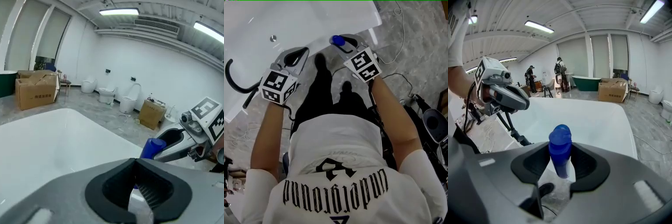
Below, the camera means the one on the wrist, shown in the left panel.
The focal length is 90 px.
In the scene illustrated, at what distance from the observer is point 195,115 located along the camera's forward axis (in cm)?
13.9

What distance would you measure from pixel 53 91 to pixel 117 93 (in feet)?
7.337

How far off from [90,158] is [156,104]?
7.357 ft

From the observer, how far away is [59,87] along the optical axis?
1.903 meters

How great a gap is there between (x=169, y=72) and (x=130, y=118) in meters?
2.023

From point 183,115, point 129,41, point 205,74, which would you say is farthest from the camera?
point 129,41

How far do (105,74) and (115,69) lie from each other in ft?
1.568

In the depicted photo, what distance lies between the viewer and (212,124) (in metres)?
0.097

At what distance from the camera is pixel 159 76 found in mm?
2553

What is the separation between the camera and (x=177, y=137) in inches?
7.42

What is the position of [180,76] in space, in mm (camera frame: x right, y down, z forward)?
(2131, -1223, 2198)

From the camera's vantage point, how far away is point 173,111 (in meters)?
2.203

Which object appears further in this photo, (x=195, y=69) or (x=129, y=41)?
(x=129, y=41)

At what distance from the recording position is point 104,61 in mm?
3504

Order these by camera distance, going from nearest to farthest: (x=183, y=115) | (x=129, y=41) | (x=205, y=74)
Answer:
(x=183, y=115) → (x=205, y=74) → (x=129, y=41)

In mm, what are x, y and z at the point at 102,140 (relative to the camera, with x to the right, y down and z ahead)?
(-73, 202, 626)

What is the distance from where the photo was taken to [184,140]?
145 mm

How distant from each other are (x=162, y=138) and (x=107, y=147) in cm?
47.0

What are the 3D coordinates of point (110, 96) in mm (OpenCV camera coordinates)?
(-76, -526, 3022)

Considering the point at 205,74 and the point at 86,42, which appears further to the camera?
the point at 86,42

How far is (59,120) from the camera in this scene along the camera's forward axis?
0.672 metres

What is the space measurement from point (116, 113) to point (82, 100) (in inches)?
45.43

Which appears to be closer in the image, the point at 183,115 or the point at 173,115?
the point at 183,115
